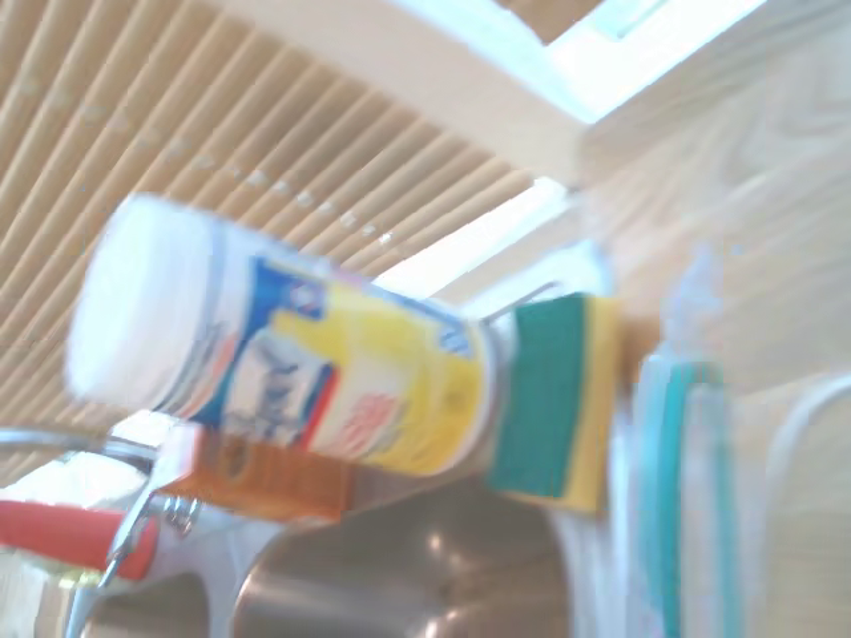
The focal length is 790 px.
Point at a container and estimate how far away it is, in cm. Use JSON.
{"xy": [208, 324], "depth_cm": 36.7}
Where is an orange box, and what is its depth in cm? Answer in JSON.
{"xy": [246, 477], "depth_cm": 51.0}
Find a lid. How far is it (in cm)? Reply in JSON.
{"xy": [140, 305], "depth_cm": 35.6}
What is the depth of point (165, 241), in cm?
36.4
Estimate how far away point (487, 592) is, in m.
0.65
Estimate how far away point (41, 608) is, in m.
1.05
